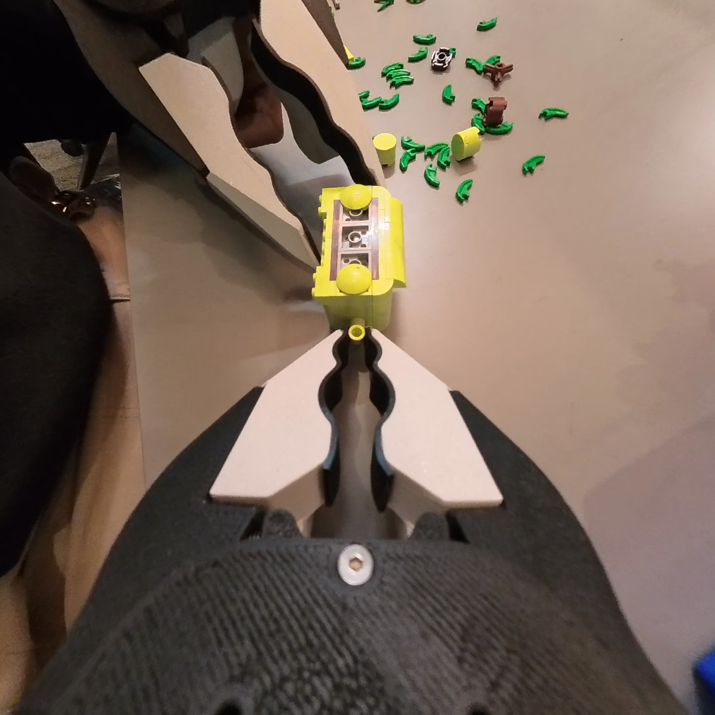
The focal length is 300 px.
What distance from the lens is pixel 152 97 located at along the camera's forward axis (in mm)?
119

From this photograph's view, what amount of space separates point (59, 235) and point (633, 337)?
1.137ft

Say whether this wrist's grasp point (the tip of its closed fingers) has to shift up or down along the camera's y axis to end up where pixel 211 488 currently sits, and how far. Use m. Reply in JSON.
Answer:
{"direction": "down", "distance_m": 0.043}

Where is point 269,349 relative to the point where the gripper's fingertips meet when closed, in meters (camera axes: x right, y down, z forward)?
(-0.050, 0.010, 0.018)

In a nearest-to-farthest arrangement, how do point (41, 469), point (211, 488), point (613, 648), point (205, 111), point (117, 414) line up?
point (613, 648)
point (211, 488)
point (205, 111)
point (41, 469)
point (117, 414)

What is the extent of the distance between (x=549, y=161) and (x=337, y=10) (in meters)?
0.256

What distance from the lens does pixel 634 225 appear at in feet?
0.597

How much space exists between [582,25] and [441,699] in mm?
421

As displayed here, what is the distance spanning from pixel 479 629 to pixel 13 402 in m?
0.218

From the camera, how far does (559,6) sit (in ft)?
0.856

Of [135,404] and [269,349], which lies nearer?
[269,349]

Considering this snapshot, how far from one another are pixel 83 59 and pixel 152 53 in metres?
0.172

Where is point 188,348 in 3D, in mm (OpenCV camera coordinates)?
(-98, -5, 175)

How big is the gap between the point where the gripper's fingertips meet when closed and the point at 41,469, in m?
0.179

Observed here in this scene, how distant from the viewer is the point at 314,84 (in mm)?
137

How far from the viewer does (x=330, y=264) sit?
0.454 feet

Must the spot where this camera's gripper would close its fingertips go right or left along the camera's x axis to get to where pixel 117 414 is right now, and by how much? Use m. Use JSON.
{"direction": "left", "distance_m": 0.158}

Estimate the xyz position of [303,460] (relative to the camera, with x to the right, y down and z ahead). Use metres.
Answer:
(-0.013, 0.025, 0.072)

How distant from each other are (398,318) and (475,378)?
0.053 meters

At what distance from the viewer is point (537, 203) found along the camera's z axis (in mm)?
193

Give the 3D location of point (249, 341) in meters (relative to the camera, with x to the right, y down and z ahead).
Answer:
(-0.063, -0.009, 0.174)

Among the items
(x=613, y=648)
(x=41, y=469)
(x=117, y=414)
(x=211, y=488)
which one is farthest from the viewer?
(x=117, y=414)

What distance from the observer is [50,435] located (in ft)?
0.518

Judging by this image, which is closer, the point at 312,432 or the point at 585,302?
the point at 312,432

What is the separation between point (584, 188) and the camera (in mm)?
194

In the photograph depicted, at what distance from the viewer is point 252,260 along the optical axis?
0.632 ft

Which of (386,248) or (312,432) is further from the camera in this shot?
(386,248)
